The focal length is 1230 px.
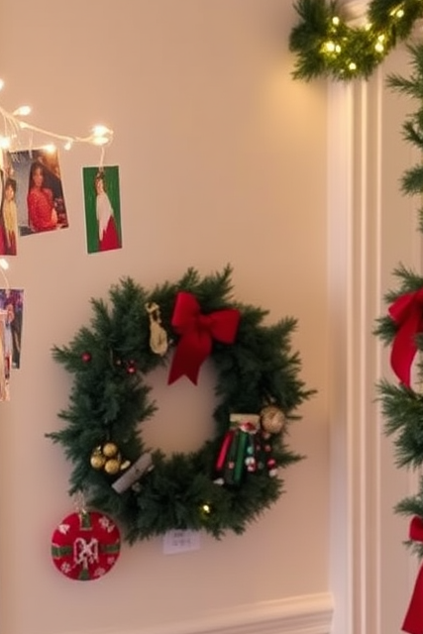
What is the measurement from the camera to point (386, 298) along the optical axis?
2425 mm

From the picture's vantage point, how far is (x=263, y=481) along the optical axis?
259 centimetres

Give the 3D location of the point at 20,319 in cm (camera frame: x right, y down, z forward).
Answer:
(-26, 0, 168)

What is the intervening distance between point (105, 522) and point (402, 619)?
0.77m

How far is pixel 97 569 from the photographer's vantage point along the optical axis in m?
2.47

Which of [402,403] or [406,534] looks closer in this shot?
[402,403]

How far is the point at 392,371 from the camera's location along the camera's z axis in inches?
103

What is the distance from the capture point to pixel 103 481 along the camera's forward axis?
8.01ft

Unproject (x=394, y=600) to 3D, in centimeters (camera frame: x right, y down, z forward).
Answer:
(41, 64, 278)

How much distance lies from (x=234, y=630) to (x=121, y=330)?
0.74 meters

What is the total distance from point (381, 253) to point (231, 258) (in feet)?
1.10

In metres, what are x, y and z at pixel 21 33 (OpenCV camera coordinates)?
(-0.37, -0.55, 2.39)

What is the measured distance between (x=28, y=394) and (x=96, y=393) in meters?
0.14

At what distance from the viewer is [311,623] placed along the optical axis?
277 cm

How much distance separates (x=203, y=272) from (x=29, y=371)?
443mm

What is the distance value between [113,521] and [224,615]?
371 mm

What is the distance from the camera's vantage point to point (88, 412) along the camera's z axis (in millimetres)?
2416

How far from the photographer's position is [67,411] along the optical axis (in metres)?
2.44

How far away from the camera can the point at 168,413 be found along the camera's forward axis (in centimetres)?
258
